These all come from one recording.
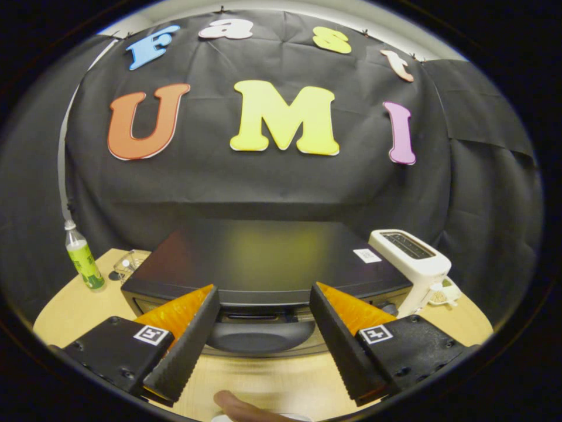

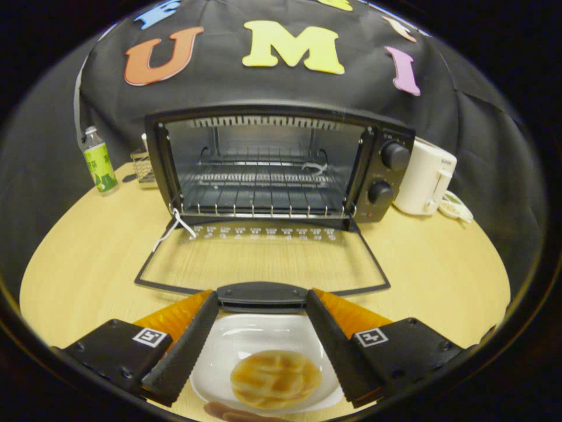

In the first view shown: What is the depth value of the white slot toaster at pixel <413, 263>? 25.0 cm
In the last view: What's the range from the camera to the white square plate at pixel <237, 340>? 13.0 cm
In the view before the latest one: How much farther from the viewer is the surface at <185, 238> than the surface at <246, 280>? 8.0 cm
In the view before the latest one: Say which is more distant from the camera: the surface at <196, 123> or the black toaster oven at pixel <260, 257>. the surface at <196, 123>
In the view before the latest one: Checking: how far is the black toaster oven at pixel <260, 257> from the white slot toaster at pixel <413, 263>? 24.9 cm
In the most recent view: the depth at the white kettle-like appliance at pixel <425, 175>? 26.1 cm
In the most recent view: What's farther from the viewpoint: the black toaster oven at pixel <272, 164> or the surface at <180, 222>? the black toaster oven at pixel <272, 164>
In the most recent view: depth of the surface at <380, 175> 21.3 cm
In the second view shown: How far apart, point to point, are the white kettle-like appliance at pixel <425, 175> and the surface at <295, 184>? 24.0 cm
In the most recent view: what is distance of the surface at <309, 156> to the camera 40.2 cm
